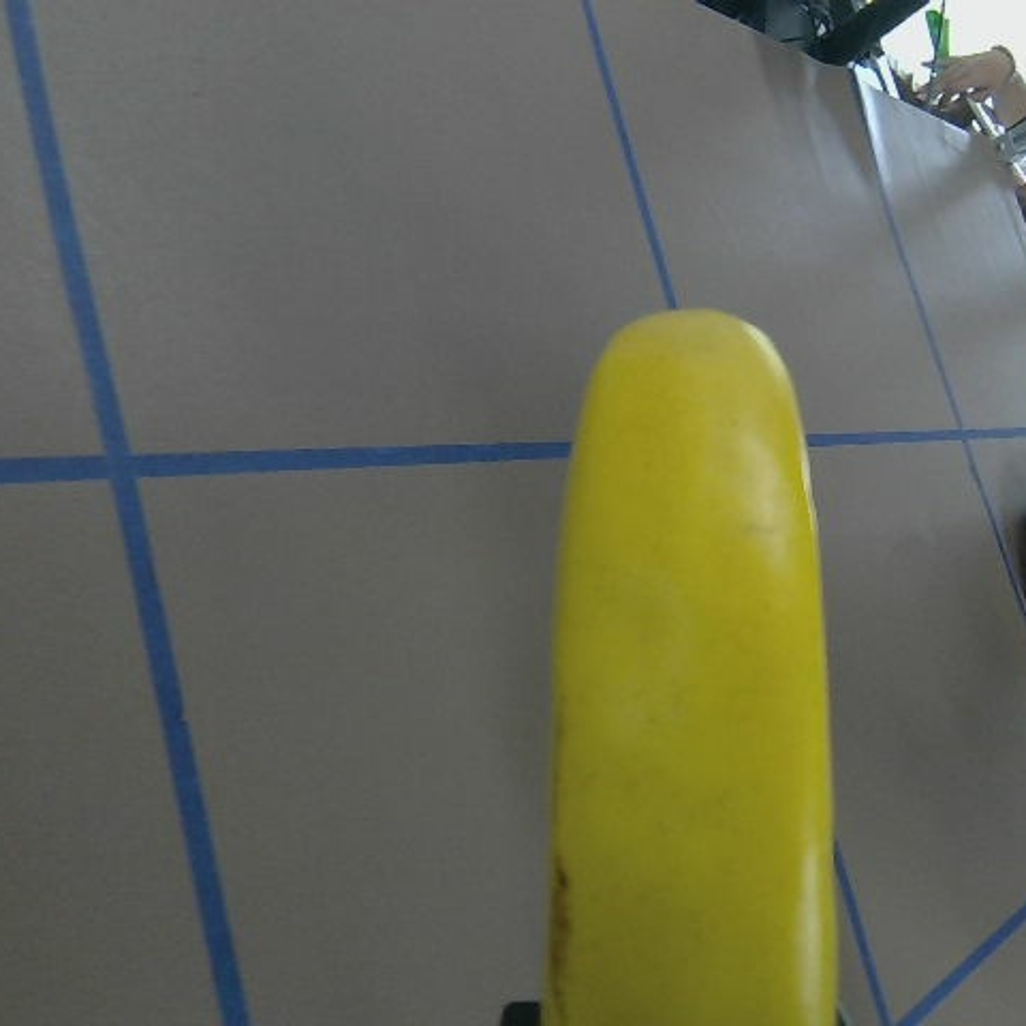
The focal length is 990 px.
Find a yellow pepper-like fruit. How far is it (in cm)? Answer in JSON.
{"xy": [691, 898], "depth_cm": 12.3}
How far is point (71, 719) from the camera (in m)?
0.362
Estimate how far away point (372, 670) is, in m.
0.452
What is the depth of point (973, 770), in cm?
79.4
